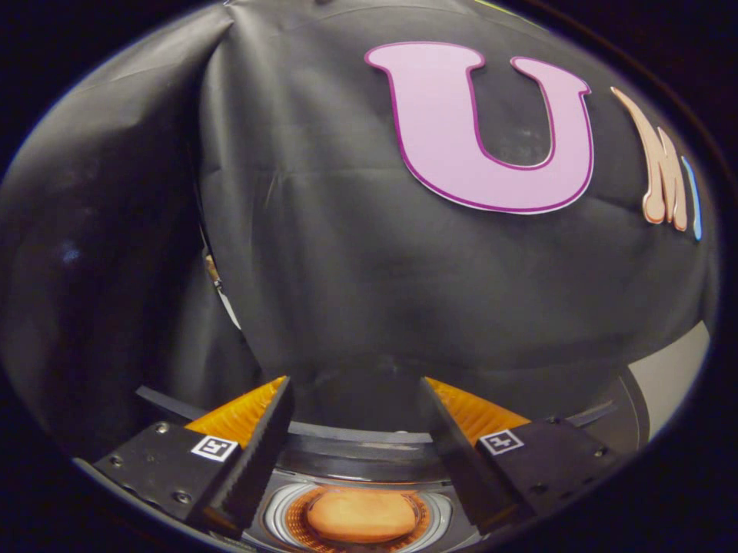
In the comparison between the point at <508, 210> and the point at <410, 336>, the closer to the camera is the point at <508, 210>.
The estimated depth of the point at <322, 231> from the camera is 29.1 cm.
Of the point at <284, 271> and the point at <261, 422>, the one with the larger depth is the point at <284, 271>.
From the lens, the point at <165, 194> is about 22.1 cm away.
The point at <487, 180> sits 22.8 cm from the camera.
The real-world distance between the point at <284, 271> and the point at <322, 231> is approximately 8.2 cm.
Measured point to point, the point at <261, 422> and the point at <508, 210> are 30.0 cm apart.
